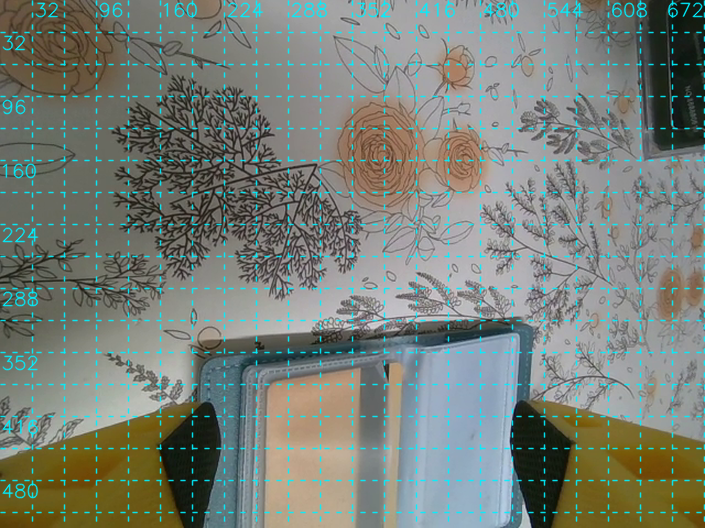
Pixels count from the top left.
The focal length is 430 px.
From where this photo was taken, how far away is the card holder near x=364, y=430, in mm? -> approximately 156 millimeters
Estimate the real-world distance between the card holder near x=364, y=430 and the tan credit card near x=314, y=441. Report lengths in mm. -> approximately 20 millimeters
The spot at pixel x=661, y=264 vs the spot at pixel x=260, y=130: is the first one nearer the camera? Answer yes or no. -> no
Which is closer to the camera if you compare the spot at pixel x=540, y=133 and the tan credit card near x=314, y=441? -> the tan credit card near x=314, y=441
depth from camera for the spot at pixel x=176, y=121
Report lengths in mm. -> approximately 126 millimeters
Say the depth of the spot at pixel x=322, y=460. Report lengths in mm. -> approximately 148 millimeters
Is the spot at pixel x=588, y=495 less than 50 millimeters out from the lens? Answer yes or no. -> no
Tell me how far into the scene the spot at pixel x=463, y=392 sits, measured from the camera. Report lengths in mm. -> approximately 181 millimeters
